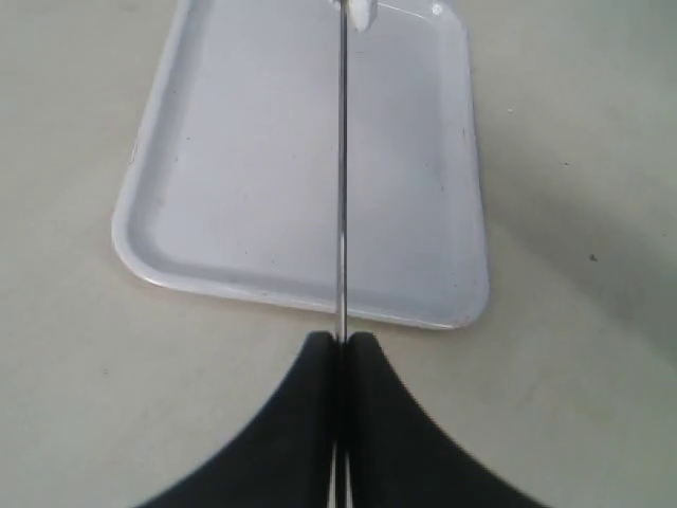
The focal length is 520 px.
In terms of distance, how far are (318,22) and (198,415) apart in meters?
0.257

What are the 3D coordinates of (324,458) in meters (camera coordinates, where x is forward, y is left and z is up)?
(0.072, 0.002, -0.032)

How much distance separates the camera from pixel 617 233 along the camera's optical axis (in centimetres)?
34.8

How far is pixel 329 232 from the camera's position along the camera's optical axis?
0.279m

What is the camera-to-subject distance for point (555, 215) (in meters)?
0.338

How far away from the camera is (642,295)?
329mm

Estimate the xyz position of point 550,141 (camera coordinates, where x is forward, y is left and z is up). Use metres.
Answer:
(0.369, -0.150, 0.063)

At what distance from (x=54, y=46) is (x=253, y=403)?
0.702 ft

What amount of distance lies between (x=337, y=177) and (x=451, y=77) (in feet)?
0.420

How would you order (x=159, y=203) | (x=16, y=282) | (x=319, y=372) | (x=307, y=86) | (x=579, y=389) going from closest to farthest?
(x=319, y=372) → (x=16, y=282) → (x=159, y=203) → (x=579, y=389) → (x=307, y=86)

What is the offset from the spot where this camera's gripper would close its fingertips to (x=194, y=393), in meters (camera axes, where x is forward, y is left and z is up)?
(0.104, 0.063, -0.038)

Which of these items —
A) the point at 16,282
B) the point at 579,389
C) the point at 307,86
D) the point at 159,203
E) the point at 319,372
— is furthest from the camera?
the point at 307,86

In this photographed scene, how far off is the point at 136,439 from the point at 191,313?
2.17 inches

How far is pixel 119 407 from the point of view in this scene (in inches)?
8.36

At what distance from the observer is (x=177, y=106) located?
28.3 cm

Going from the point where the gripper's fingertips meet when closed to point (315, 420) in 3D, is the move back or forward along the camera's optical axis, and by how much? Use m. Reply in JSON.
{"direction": "back", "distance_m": 0.040}

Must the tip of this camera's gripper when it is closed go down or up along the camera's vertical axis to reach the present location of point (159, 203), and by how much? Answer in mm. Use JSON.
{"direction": "up", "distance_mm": 45}

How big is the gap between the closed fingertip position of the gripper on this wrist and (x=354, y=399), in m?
0.031

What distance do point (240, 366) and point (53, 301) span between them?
0.275 feet

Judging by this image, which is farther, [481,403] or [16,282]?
[481,403]

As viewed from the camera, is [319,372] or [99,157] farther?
[99,157]

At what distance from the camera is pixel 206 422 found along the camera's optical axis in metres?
0.220

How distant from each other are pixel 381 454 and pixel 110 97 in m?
0.260

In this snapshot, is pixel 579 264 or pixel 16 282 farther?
pixel 579 264

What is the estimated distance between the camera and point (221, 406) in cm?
22.4

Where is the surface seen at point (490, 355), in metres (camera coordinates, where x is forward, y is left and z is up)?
(0.276, -0.081, -0.066)

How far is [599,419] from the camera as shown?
0.917ft
